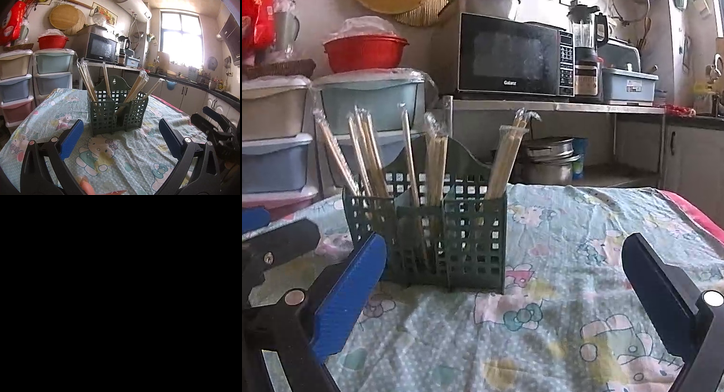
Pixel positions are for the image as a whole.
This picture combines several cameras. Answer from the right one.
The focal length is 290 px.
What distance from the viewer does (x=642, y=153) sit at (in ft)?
4.834

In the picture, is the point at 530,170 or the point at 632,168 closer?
the point at 530,170

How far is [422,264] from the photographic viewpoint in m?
0.312

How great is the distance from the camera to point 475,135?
129.5 cm

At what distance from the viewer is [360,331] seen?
0.234 m

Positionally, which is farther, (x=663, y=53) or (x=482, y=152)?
(x=663, y=53)

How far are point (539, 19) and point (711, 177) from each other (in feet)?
3.890

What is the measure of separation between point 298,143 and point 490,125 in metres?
0.846

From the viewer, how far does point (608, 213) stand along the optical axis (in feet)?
1.683

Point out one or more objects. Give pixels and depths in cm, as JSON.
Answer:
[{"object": "dark green lattice utensil caddy", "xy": [435, 238], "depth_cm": 30.1}, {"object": "microwave", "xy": [512, 56], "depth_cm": 89.1}, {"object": "light blue cartoon-cat cloth", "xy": [554, 342], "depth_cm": 22.7}]

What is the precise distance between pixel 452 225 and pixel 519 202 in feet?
1.066

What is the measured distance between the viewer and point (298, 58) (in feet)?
2.347

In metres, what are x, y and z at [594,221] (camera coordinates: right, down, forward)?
(0.191, 0.049, 0.479)

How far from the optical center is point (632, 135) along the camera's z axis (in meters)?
1.524

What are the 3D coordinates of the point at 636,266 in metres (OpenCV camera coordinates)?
(0.055, 0.027, 0.095)

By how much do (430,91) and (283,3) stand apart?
735mm

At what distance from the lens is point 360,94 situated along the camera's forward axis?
749mm

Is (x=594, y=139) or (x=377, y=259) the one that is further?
(x=594, y=139)
